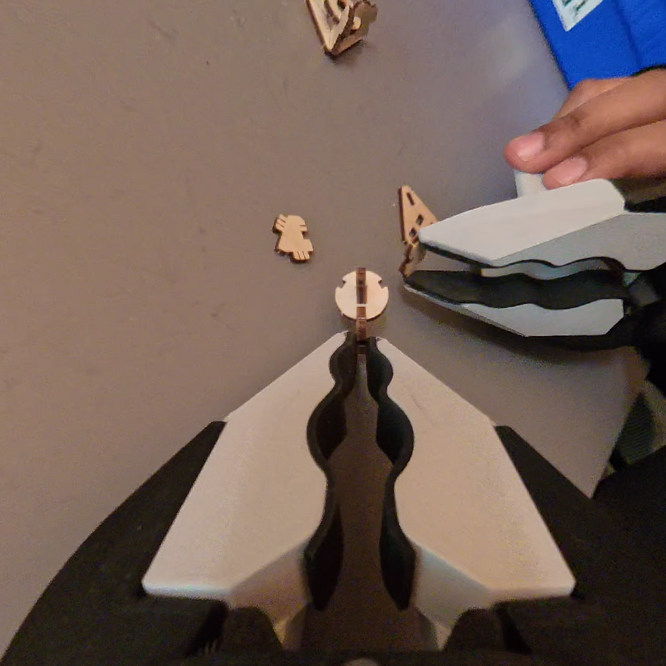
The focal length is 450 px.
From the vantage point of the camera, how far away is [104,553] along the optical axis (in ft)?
0.225

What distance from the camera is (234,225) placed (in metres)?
0.153

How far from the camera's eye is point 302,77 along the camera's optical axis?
0.639 feet

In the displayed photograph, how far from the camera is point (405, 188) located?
0.207 metres

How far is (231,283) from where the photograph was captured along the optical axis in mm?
145

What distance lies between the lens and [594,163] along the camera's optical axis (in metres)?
0.157

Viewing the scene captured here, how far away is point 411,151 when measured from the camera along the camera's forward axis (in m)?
0.225

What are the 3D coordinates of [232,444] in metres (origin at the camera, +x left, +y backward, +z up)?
(0.020, -0.090, -0.023)

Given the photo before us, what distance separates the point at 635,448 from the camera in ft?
1.282

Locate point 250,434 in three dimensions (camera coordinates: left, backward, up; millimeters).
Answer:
(16, -92, -22)

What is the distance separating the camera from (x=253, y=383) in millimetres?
138

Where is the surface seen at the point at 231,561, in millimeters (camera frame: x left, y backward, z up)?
(15, -65, -35)
